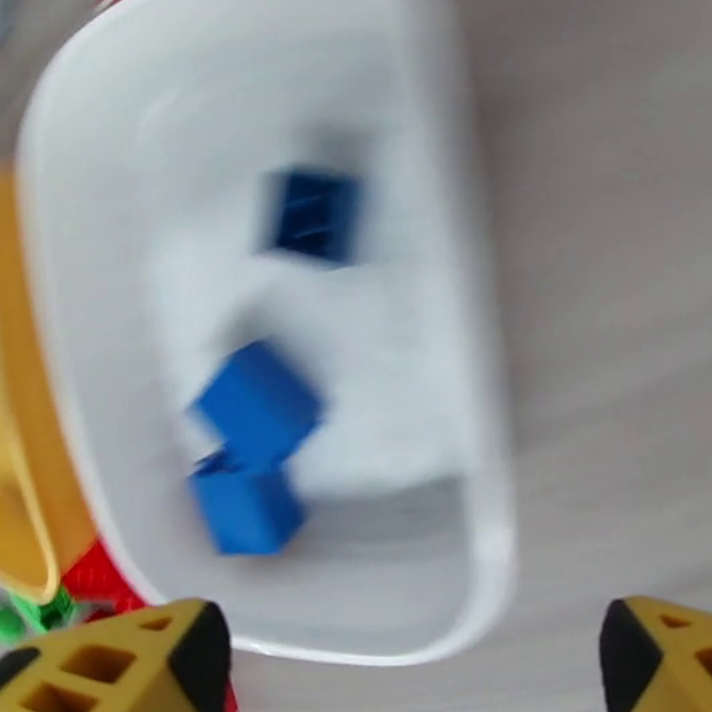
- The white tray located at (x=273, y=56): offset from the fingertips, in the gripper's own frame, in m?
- 0.061 m left, then 0.101 m up, then 0.167 m forward
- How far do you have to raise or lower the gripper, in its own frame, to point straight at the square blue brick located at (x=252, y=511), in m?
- 0.066 m down
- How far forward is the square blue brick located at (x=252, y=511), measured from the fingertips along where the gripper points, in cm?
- about 10.2 cm
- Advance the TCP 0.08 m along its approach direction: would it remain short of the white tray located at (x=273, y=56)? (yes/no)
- yes
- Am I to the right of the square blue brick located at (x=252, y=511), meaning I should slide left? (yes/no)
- yes
